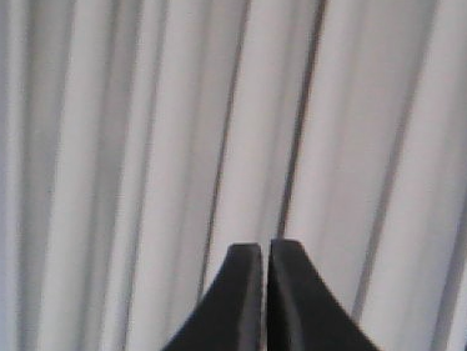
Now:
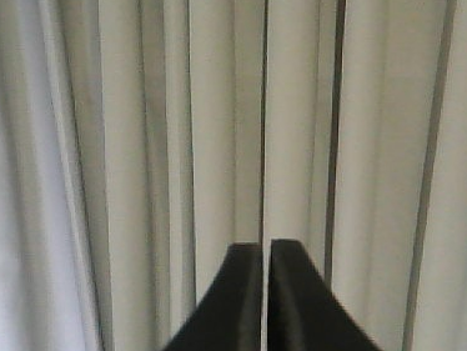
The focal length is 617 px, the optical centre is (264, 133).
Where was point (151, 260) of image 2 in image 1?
[83, 325]
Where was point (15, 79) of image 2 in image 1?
out of view
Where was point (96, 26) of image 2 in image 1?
[62, 87]
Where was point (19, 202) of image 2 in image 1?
out of view
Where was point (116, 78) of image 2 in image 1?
[75, 140]
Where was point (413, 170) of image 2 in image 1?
[355, 262]
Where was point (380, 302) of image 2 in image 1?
out of view
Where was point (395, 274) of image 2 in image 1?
out of view
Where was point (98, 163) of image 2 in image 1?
[42, 220]
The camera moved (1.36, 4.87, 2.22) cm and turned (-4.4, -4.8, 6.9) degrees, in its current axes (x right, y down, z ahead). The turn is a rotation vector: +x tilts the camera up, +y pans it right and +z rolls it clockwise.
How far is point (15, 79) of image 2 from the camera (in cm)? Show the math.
In image 1: out of view, so can't triangulate
Estimated depth ~ 88.1 cm
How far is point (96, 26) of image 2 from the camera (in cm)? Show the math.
In image 1: (62, 87)
Lens distortion: small
Corrected for the turn = (62, 87) rotated by (4.4, 4.8, -6.9) degrees = (110, 62)
Shift in y = 62 - 26 = 36 px
Pixels from centre = 62 - 133 = -71 px
Depth = (focal length * move down - pixels from centre * move ahead) / shift = (617 * 4.87 - (-71) * 2.22) / 36 = (3004.79 - (-157.62)) / 36 = 3162.41 / 36 = 87.8 cm
